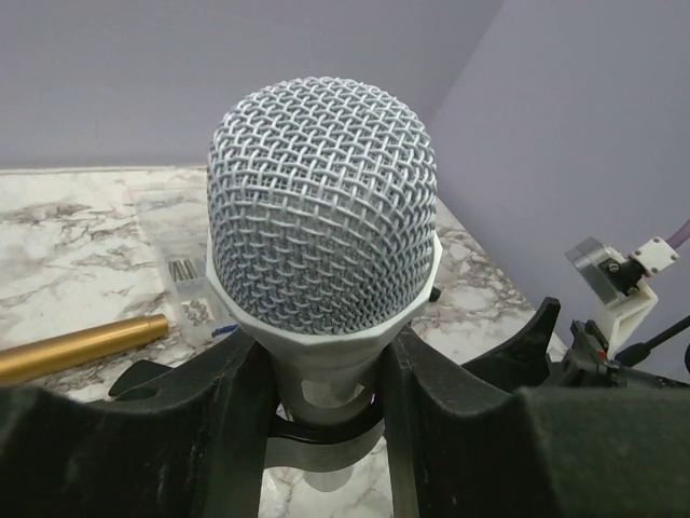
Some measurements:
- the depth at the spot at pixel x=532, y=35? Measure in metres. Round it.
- approximately 0.76 m
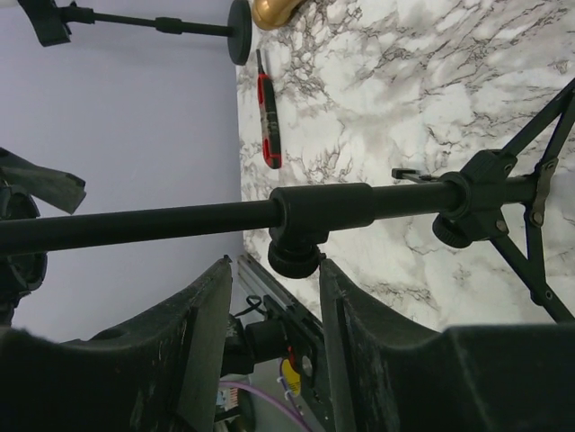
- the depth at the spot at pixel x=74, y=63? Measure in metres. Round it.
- approximately 0.63 m
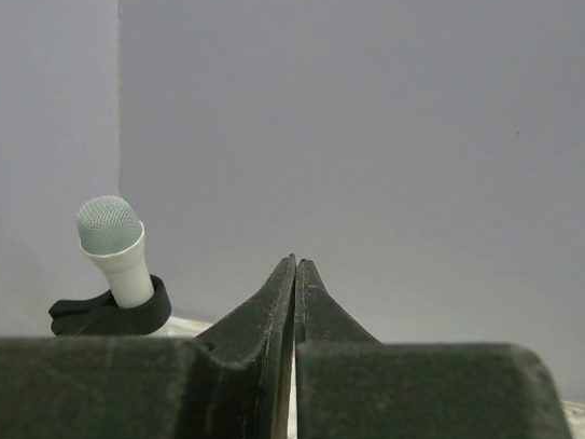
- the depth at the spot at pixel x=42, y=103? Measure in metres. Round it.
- approximately 0.45 m
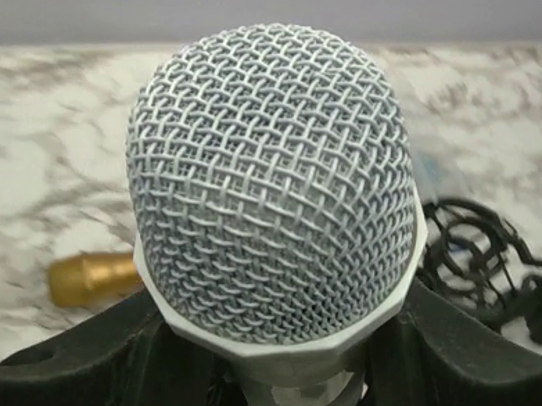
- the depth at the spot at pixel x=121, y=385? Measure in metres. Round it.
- approximately 0.08 m
